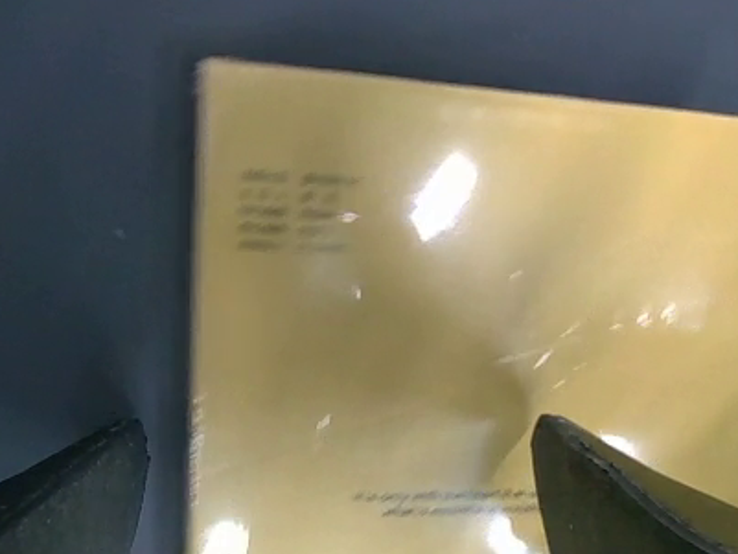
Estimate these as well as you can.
Is the gripper going to be short of the book at (438, 265) even after moving 30 millimetres in the direction it points?
no
How should I move, left or right, to get my gripper in line with the book at (438, 265)?
right
